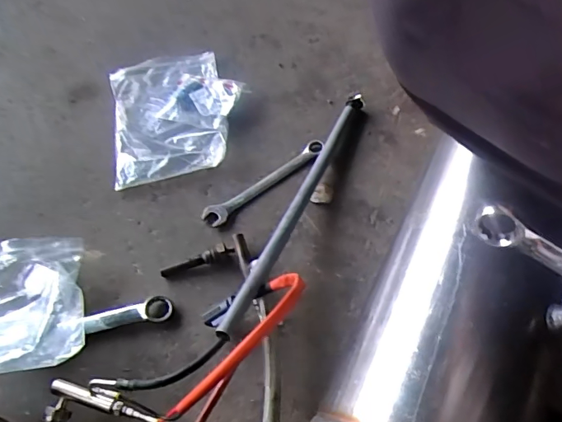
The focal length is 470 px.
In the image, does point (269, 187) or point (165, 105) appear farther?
point (165, 105)

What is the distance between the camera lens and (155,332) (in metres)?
0.52

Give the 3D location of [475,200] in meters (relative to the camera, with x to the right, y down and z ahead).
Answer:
(0.151, -0.008, 0.366)

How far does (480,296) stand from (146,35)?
72.6 centimetres

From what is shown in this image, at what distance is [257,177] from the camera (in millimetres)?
625

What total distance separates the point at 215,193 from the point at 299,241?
0.440 ft

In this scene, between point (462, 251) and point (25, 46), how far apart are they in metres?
0.81

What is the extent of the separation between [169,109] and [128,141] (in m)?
0.08

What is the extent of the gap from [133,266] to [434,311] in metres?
0.38

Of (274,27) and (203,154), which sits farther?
(274,27)

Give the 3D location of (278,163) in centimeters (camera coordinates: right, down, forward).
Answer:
(-0.3, -6.4, 63.9)

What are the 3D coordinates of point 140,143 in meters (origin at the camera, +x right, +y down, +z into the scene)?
(-0.199, -0.096, 0.669)

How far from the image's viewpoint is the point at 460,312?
0.32 meters

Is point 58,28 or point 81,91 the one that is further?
point 58,28

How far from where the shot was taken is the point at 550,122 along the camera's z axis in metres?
0.27

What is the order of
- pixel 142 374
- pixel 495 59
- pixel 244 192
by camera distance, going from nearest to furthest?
pixel 495 59, pixel 142 374, pixel 244 192

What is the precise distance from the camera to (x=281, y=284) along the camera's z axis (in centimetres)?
47.6

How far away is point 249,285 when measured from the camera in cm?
47.9

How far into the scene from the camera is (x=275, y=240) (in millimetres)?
522

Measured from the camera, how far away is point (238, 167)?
0.64 metres

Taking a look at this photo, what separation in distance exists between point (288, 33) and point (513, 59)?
1.979ft

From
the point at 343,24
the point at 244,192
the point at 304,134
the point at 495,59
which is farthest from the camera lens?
the point at 343,24

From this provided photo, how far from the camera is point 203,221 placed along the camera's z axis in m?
0.59
